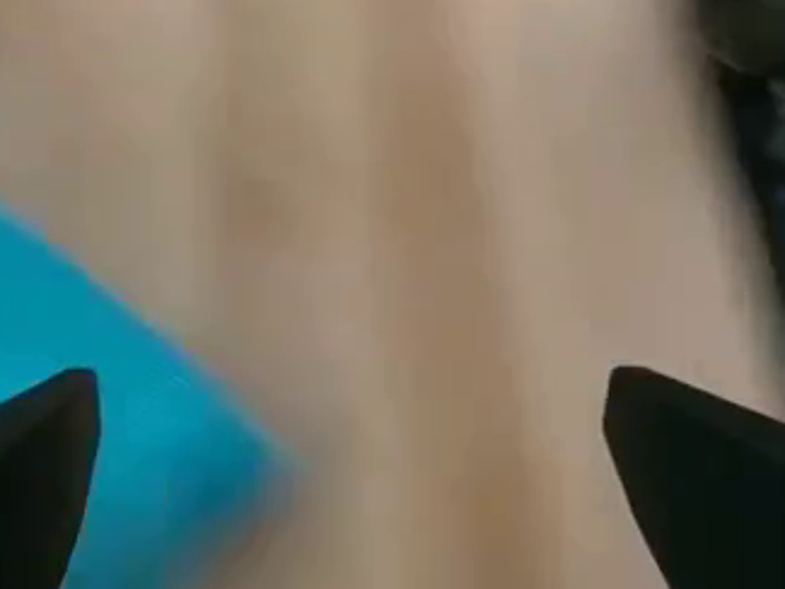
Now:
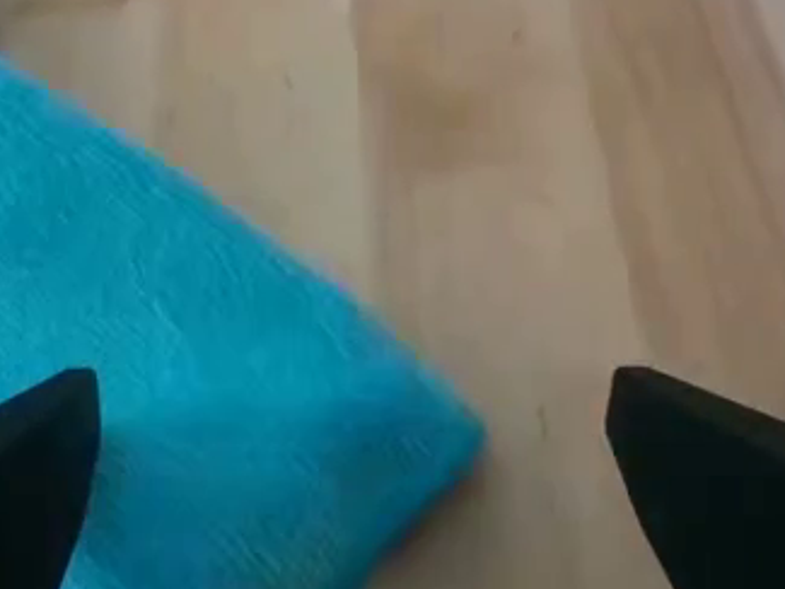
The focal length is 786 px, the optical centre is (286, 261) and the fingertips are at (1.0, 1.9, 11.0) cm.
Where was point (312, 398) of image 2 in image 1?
[169, 436]
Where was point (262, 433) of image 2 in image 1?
[132, 472]
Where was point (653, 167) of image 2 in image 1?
[410, 269]
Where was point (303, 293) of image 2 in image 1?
[157, 346]
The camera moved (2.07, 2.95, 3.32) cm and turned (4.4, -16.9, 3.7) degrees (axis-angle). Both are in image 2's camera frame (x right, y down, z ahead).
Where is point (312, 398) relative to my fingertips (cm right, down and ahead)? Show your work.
Match in image 1: (169, 436)
Lens distortion: small
With the camera's turn undone = (169, 436) rotated by (-4.4, 16.9, -3.7) degrees = (416, 501)
Shift in x = 416 - 312 = 104 px
Pixels from centre = 416 - 286 = 130 px
Depth = (focal length · move right - pixels from centre · move ahead) / shift = (786 · 2.07 - 130 · 3.32) / 104 = (1627.02 - 431.6) / 104 = 1195.42 / 104 = 11.5 cm
Right of the camera = (x - centre x) · depth / focal length = (312 - 286) · 11.5 / 786 = 0.4 cm
Down from the camera = (y - centre y) · depth / focal length = (398 - 261) · 11.5 / 786 = 2.0 cm
Offset = (right, down, depth) - fingertips = (0.4, 2.0, 11.5) - (1.0, 1.9, 11.0) = (-0.6, 0.1, 0.5) cm
If I closed now, would that point be between the fingertips? yes
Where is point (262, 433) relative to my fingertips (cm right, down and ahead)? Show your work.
Match in image 1: (132, 472)
Lens distortion: small
With the camera's turn undone = (132, 472) rotated by (-4.4, 16.9, -3.7) degrees = (381, 538)
Shift in x = 381 - 262 = 119 px
Pixels from centre = 381 - 286 = 95 px
Depth = (focal length · move right - pixels from centre · move ahead) / shift = (786 · 2.07 - 95 · 3.32) / 119 = (1627.02 - 315.4) / 119 = 1311.62 / 119 = 11.0 cm
Right of the camera = (x - centre x) · depth / focal length = (262 - 286) · 11.0 / 786 = -0.3 cm
Down from the camera = (y - centre y) · depth / focal length = (433 - 261) · 11.0 / 786 = 2.4 cm
Offset = (right, down, depth) - fingertips = (-0.3, 2.4, 11.0) - (1.0, 1.9, 11.0) = (-1.3, 0.5, 0.0) cm
If I closed now, would that point be between the fingertips? yes
